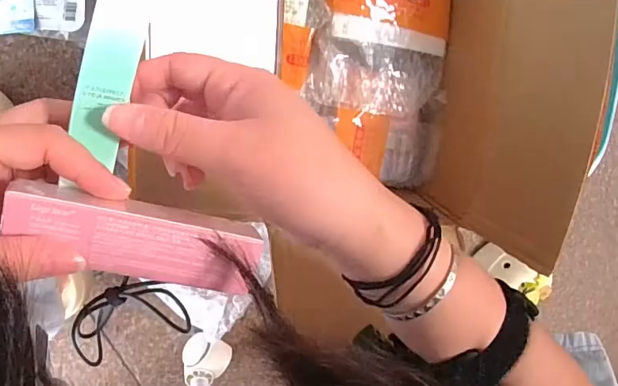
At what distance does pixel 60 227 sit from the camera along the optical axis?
17.0 centimetres

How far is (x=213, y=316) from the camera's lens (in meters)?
0.524

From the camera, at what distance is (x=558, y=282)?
775 millimetres

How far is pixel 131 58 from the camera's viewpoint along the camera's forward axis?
0.609 ft

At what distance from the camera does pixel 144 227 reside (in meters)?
0.182

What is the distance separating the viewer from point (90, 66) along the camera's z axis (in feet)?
0.585

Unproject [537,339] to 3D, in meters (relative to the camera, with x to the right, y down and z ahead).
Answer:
(0.121, 0.067, 0.225)

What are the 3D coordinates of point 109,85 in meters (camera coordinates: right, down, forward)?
(-0.077, -0.046, 0.183)

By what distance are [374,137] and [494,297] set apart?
202 millimetres

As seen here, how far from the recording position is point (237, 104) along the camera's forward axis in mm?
198

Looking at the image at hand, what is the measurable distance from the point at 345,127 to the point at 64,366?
1.390 ft

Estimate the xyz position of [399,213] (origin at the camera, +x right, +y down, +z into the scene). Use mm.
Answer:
(39, 8, 206)

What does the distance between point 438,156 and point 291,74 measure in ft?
0.457

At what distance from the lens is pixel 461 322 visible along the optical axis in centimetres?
22.0

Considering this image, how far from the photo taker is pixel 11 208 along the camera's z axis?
16.2 centimetres
